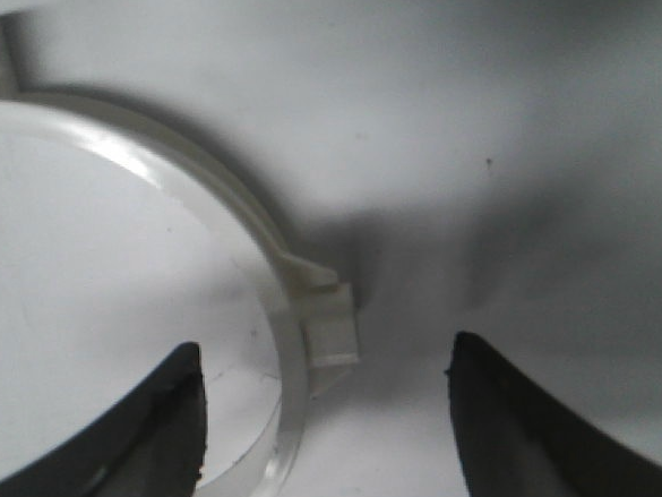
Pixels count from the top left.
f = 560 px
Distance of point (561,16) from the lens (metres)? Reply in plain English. From the lens, point (561,16) is about 0.121 metres away.
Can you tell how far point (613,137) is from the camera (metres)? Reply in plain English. The estimated depth of point (613,137) from the camera is 0.130 metres.
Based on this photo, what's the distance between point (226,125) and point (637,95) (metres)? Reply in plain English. The estimated distance from point (637,95) to point (226,125) is 0.094 metres.
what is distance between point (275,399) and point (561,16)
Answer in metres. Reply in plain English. The distance of point (275,399) from point (561,16) is about 0.116 metres.
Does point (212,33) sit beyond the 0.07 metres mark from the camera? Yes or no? yes
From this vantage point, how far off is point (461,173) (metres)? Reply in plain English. Point (461,173) is at a depth of 0.132 metres.
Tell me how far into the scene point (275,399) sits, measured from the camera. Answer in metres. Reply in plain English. The estimated depth of point (275,399) from the camera is 0.152 metres.
